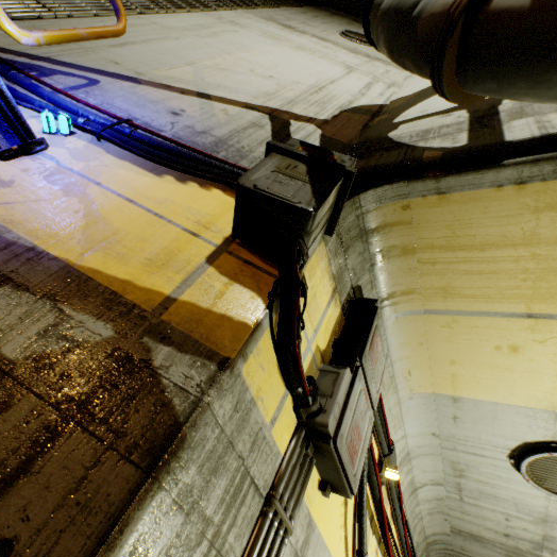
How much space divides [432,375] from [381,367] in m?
1.12

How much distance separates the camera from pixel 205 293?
156cm

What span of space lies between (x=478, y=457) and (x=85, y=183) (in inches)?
178

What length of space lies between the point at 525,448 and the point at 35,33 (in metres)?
5.24

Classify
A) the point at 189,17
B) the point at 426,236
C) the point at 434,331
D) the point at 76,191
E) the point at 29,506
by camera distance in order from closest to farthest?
the point at 29,506 < the point at 76,191 < the point at 426,236 < the point at 434,331 < the point at 189,17

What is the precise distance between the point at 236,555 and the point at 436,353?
2503 millimetres

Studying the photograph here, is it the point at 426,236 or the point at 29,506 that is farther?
the point at 426,236

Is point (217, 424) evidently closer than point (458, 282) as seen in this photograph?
Yes

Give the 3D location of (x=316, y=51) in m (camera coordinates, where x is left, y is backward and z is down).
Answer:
(-0.63, -5.81, -3.88)

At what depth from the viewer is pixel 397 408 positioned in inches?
142

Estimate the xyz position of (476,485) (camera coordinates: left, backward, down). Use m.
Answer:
(-2.28, -4.12, 2.39)

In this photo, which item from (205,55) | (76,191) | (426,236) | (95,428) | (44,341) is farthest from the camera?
(205,55)

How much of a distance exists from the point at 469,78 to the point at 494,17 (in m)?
0.27

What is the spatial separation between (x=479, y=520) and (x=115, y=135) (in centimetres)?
588

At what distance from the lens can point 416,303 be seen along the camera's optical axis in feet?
9.77

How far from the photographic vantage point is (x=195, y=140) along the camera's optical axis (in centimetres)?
255

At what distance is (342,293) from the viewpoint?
2466 millimetres

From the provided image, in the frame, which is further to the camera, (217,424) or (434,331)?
(434,331)

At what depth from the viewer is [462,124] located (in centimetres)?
275

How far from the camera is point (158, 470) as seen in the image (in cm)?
104

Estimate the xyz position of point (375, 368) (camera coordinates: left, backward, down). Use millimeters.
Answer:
(-680, -2462, 634)

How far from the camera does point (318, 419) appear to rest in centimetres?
178

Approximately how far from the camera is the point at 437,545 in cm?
527
